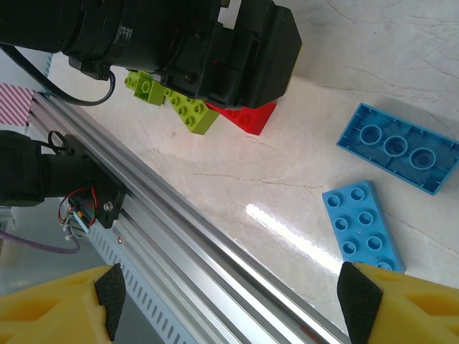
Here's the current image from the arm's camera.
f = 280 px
Query: To have a horizontal scan of the image reach the small green brick at (198, 117) before the blue brick at (421, 157), should it begin at the left or right edge?
[1] left
[2] right
Result: 1
Query: Numbering the items starting from the image's left edge, which gets number 1, the blue brick at (421, 157) or the small green brick at (198, 117)?
[1] the blue brick
[2] the small green brick
Result: 2
Query: Imagine walking toward the camera from a point far beyond both objects along its line of sight. Which would you reach second, the blue brick at (421, 157) or the small green brick at (198, 117)?
[1] the blue brick
[2] the small green brick
Result: 1
